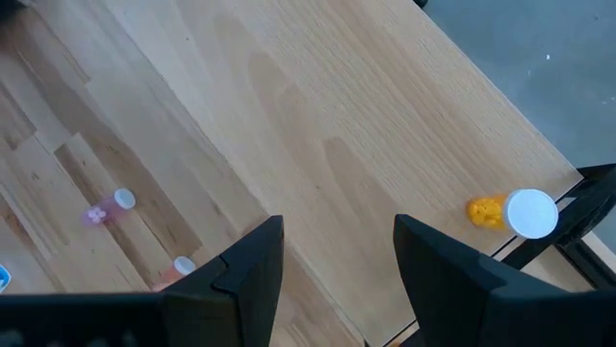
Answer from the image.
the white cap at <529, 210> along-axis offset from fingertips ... 5 cm.
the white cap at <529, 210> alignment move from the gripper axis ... 10 cm right; 2 cm down.
